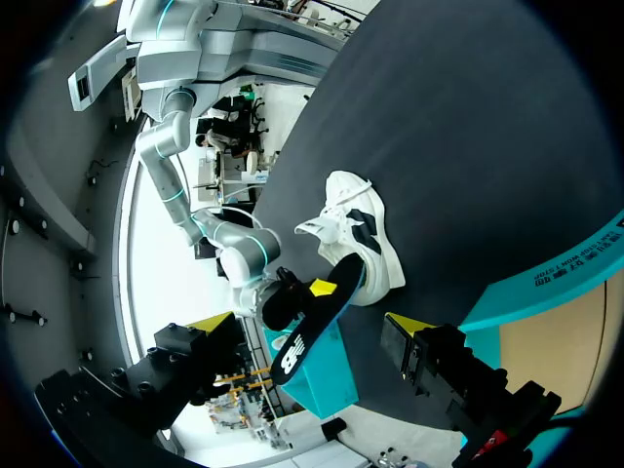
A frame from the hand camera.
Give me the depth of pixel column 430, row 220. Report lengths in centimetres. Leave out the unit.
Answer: 29.8
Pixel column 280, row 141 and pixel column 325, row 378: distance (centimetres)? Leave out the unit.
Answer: 293.7
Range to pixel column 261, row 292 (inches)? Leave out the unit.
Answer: 17.2
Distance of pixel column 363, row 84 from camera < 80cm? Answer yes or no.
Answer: Yes.
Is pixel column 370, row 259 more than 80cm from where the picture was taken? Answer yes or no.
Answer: No.
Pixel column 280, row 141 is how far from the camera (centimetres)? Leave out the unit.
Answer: 274.6
